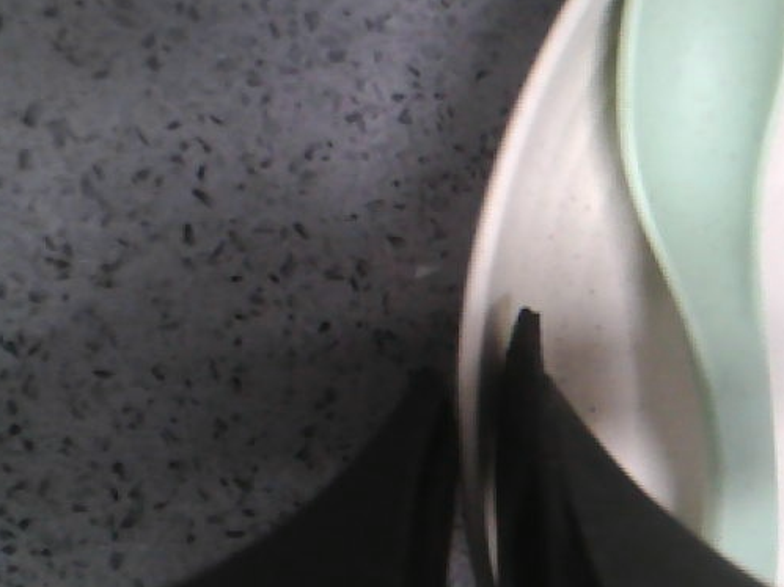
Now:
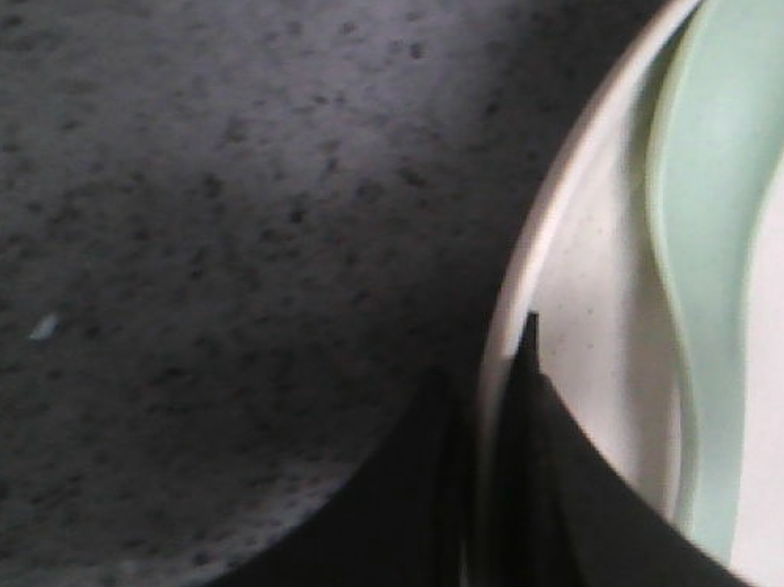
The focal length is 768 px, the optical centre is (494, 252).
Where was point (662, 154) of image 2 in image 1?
moved
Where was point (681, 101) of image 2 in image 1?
moved
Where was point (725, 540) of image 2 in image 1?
out of view
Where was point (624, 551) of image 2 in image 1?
on the gripper
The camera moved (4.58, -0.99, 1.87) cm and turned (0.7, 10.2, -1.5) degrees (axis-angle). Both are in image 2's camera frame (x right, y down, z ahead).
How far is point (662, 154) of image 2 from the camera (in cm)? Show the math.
In image 1: it moved, so can't triangulate
Depth ≈ 15.2 cm
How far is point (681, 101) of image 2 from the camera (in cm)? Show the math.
In image 1: it moved, so can't triangulate
Depth ≈ 14.9 cm
